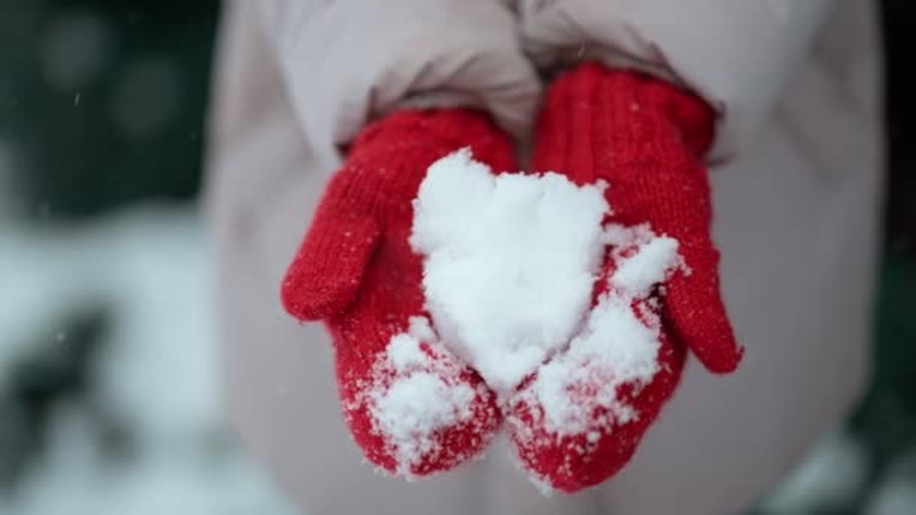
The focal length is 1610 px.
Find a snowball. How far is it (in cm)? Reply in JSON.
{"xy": [505, 262], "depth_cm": 89.3}
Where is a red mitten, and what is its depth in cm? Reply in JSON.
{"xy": [666, 313], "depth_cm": 88.4}
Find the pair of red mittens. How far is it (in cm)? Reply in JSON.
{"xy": [390, 303], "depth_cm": 91.0}
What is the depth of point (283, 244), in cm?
111.1
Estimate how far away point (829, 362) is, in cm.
112.6
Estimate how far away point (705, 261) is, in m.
0.889
